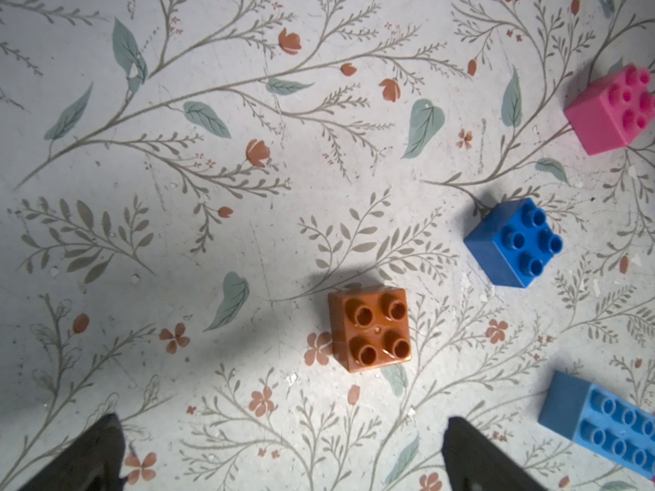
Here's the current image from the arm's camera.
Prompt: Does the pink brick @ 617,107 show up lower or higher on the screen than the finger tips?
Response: Higher.

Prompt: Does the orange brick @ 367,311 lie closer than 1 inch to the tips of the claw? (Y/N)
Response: N.

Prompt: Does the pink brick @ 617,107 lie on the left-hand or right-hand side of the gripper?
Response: right

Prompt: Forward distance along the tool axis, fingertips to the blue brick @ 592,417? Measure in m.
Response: 0.051

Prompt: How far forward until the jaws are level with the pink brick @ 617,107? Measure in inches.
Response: 4.8

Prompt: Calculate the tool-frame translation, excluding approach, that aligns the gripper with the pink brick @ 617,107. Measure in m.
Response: right 0.177, up 0.080

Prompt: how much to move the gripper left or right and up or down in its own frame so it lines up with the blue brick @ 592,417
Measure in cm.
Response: right 16.4, down 6.1

